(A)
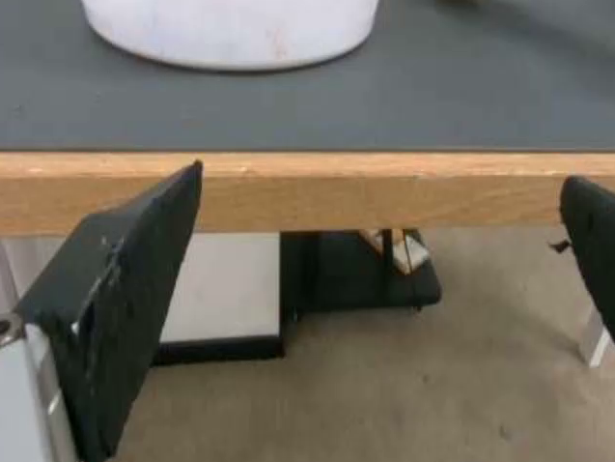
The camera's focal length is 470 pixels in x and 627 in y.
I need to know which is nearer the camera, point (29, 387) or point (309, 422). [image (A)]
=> Point (29, 387)
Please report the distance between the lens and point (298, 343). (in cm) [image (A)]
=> 119.6 cm
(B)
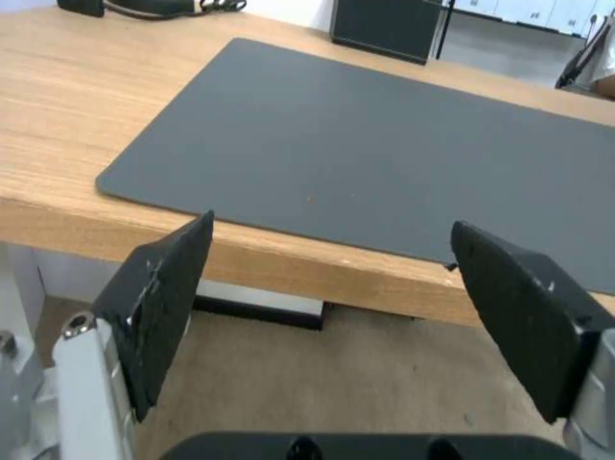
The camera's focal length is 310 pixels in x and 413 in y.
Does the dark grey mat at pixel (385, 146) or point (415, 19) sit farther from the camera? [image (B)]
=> Point (415, 19)
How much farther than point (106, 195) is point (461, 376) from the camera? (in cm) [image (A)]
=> 91.8 cm
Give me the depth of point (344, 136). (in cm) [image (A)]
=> 24.2 cm
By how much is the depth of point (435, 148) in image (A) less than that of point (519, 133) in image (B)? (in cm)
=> 18.3 cm
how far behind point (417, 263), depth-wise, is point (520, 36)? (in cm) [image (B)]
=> 244.4 cm
